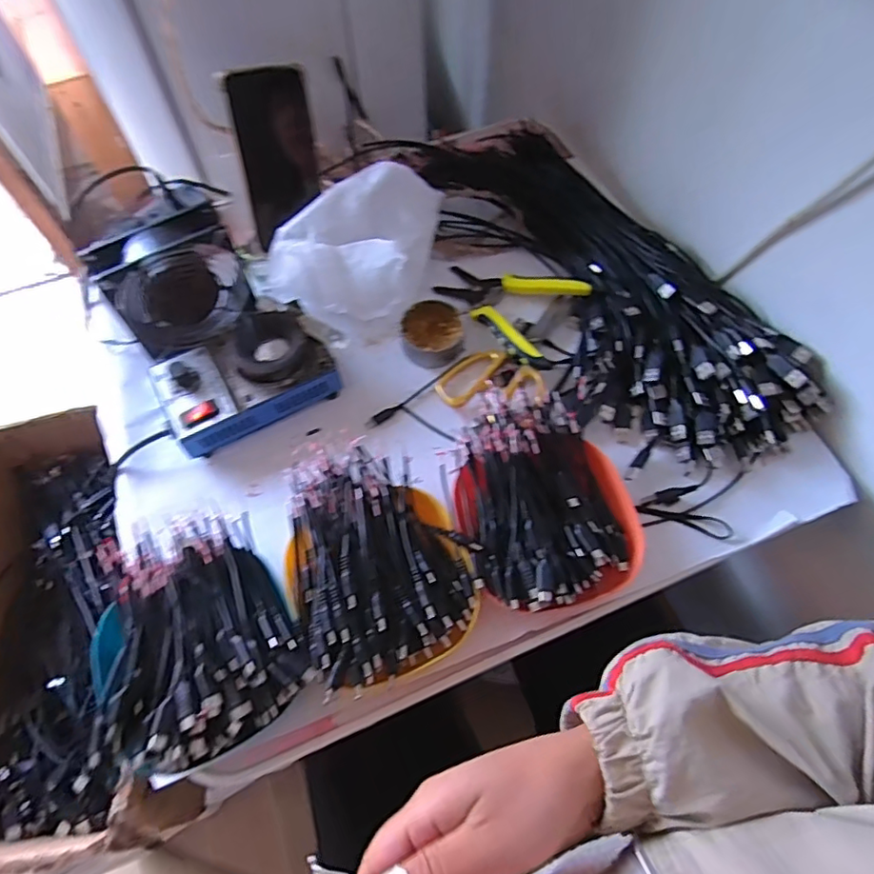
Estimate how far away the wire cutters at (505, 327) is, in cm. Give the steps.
Endpoints: (432, 288), (591, 291)
Real size ≈ 15.9 cm
Size in pixels = √((591 - 432)² + (291 - 288)²) = 159 px
Focal length ≈ 580 px
Depth = focal length × real size / size in pixels = 580 × 15.9 / 159 = 58.0 cm
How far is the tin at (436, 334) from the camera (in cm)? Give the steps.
Endpoints: (432, 299), (432, 369)
Real size ≈ 6.9 cm
Size in pixels = 369 - 299 = 70 px
Depth = focal length × real size / size in pixels = 580 × 6.9 / 70 = 57.2 cm
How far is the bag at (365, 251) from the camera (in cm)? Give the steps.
Endpoints: (402, 164), (320, 322)
Real size ≈ 17.7 cm
Size in pixels = √((402 - 320)² + (322 - 164)²) = 178 px
Depth = focal length × real size / size in pixels = 580 × 17.7 / 178 = 57.7 cm
